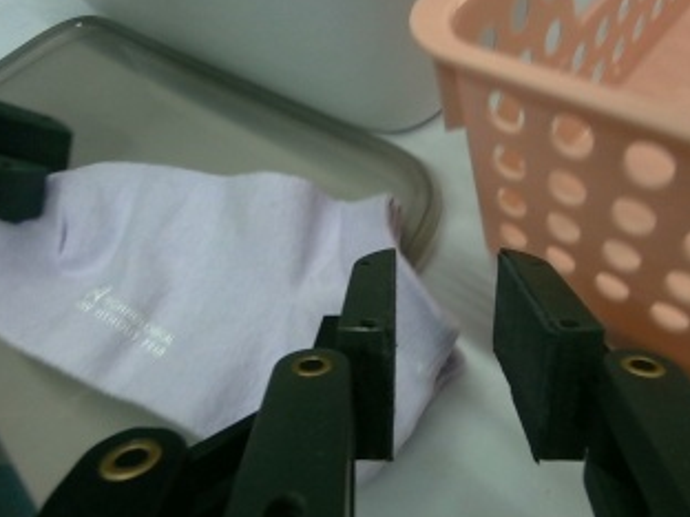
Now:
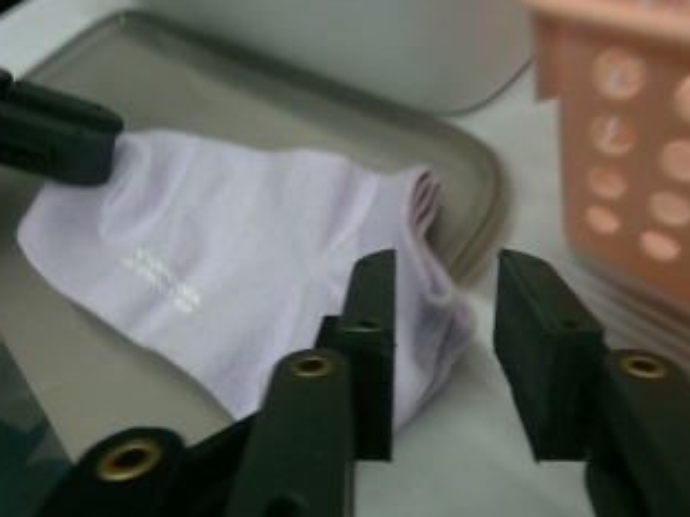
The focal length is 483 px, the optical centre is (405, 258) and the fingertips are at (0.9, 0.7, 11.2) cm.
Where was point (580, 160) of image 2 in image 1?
[490, 181]
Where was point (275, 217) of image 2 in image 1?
[241, 244]
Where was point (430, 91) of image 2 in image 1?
[371, 112]
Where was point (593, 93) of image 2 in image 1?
[490, 127]
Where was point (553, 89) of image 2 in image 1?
[460, 121]
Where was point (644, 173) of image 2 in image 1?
[538, 196]
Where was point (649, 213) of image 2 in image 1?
[547, 230]
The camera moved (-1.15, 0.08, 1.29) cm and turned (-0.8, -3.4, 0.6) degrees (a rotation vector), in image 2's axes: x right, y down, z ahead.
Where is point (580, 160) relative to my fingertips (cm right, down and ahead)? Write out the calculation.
In image 1: (490, 181)
Lens distortion: small
With the camera's turn undone = (490, 181) rotated by (0.8, 3.4, -0.6) degrees = (519, 172)
Parallax in x = 519 - 580 = -61 px
Pixels from centre = 519 - 405 = 114 px
Depth = (focal length * move right - pixels from centre * move ahead) / parallax = (483 * (-1.15) - 114 * 1.29) / (-61) = (-555.45 - 147.06) / (-61) = -702.51 / (-61) = 11.5 cm
Right of the camera = (x - centre x) * depth / focal length = (580 - 405) * 11.5 / 483 = 4.2 cm
Down from the camera = (y - centre y) * depth / focal length = (160 - 258) * 11.5 / 483 = -2.3 cm
From the fingertips = (right, down, depth) - fingertips = (4.2, -2.3, 11.5) - (0.9, 0.7, 11.2) = (3.3, -3.0, 0.3) cm
If I closed now, would that point be between the fingertips? no
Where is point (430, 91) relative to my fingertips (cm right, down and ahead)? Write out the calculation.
In image 1: (371, 112)
Lens distortion: small
With the camera's turn undone = (371, 112) rotated by (0.8, 3.4, -0.6) degrees = (398, 105)
Parallax in x = 398 - 430 = -32 px
Pixels from centre = 398 - 405 = -7 px
Depth = (focal length * move right - pixels from centre * move ahead) / parallax = (483 * (-1.15) - (-7) * 1.29) / (-32) = (-555.45 - (-9.03)) / (-32) = -546.42 / (-32) = 17.1 cm
Right of the camera = (x - centre x) * depth / focal length = (430 - 405) * 17.1 / 483 = 0.9 cm
Down from the camera = (y - centre y) * depth / focal length = (91 - 258) * 17.1 / 483 = -5.9 cm
From the fingertips = (right, down, depth) - fingertips = (0.9, -5.9, 17.1) - (0.9, 0.7, 11.2) = (0.0, -6.6, 5.9) cm
If I closed now, would that point be between the fingertips? no
